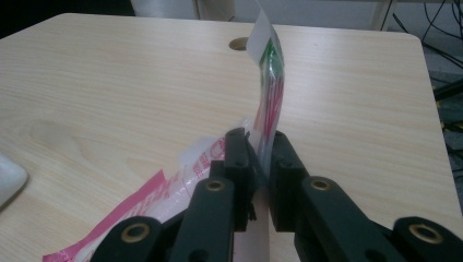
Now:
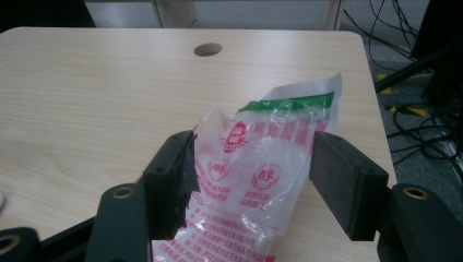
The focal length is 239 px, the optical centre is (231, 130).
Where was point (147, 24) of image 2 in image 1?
[185, 15]
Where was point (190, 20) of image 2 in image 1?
[228, 15]
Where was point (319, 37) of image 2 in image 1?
[368, 38]
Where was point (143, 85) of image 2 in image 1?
[174, 76]
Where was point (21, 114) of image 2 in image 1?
[55, 94]
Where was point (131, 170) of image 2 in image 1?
[151, 163]
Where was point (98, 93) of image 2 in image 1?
[129, 80]
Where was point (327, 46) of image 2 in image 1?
[377, 48]
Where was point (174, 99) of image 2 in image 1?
[203, 93]
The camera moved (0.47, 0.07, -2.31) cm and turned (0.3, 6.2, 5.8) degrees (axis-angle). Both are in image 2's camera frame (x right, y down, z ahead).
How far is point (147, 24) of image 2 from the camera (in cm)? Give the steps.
Match in image 1: (185, 15)
Lens distortion: small
Without the rotation = (185, 15) rotated by (-0.3, -6.2, -5.8) degrees = (146, 20)
Shift in y = 20 - 24 = -4 px, too small to triangulate
Depth by eye ≈ 213.9 cm
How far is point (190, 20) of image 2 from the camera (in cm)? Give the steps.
Match in image 1: (228, 15)
Lens distortion: small
Without the rotation = (228, 15) rotated by (-0.3, -6.2, -5.8) degrees = (190, 18)
Shift in y = 18 - 20 = -2 px, too small to triangulate
Depth by eye ≈ 202.9 cm
